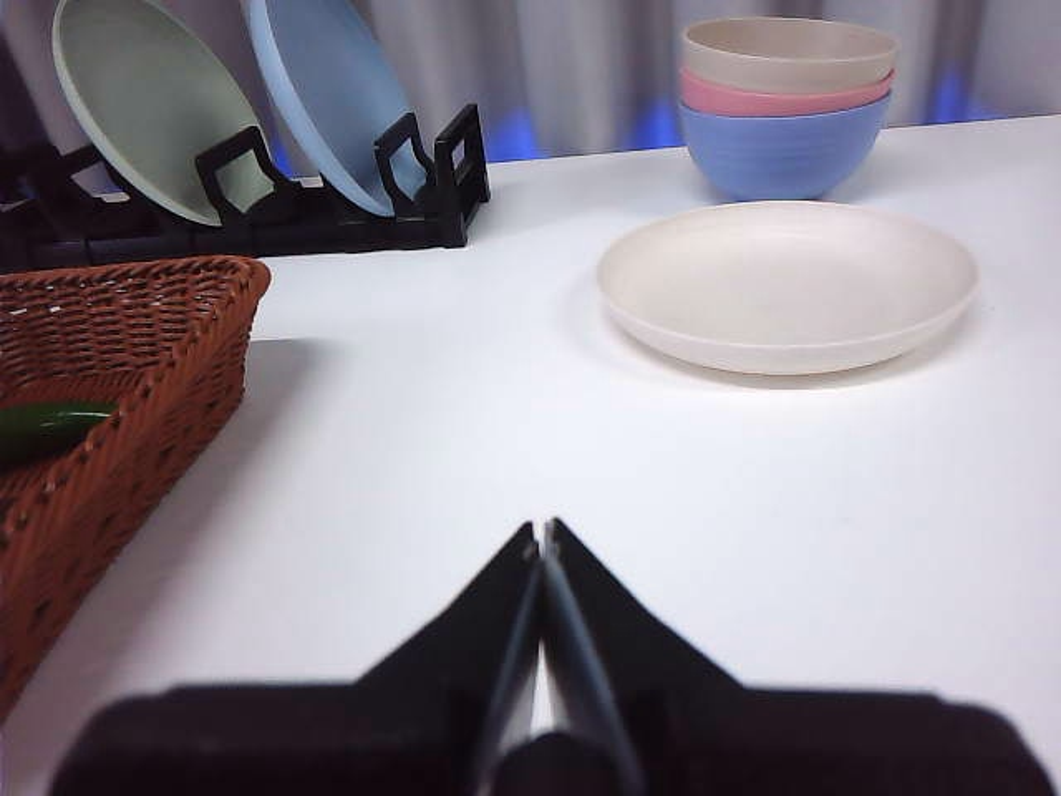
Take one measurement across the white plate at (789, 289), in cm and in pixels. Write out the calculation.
True span ≈ 19.1 cm
Opposite edges: (602, 288), (975, 288)
Span in the image = 975 - 602 = 373 px
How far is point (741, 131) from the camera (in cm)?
51.2
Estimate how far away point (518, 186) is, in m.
0.70
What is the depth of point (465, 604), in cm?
9.7
